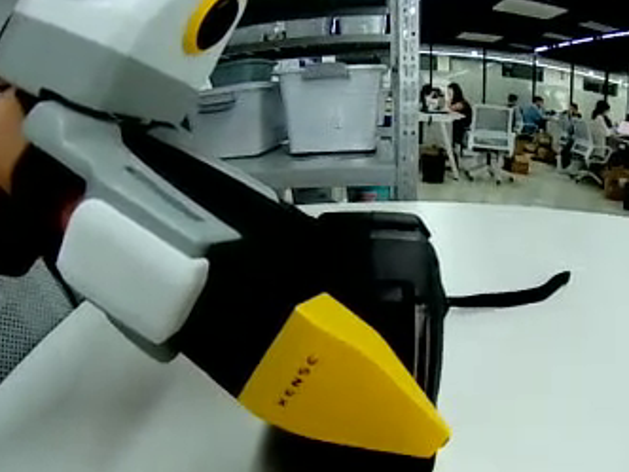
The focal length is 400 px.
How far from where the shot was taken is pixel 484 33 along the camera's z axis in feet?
16.961

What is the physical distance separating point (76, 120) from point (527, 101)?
6.316m

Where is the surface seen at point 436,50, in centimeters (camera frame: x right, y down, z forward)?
(171.0, -290.8, 546.0)

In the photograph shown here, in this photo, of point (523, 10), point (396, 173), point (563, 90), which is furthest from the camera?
point (563, 90)

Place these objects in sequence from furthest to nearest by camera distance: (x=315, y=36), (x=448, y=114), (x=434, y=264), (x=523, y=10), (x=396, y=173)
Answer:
(x=523, y=10)
(x=448, y=114)
(x=315, y=36)
(x=396, y=173)
(x=434, y=264)

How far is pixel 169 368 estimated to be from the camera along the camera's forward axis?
0.654 ft

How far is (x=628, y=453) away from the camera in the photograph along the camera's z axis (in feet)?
0.351

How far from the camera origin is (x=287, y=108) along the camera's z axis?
3.677ft

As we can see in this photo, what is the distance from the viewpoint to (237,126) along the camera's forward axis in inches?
47.33

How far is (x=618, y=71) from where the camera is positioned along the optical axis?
450.2cm

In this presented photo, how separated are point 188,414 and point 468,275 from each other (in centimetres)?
21.2

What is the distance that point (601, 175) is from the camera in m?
3.656

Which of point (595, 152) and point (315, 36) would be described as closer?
point (315, 36)

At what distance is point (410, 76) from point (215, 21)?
81.7cm

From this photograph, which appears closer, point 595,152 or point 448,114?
point 448,114

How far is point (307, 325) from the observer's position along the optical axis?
77mm

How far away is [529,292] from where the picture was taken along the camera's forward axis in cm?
23.1

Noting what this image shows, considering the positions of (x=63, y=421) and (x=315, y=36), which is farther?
(x=315, y=36)

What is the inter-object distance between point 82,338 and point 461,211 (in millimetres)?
392

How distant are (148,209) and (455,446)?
0.135 metres

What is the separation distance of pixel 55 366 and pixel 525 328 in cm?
29.2

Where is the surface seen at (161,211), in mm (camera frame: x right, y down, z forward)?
(-32, -6, 80)

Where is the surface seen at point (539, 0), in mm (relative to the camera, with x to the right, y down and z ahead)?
(2693, -3284, 4012)
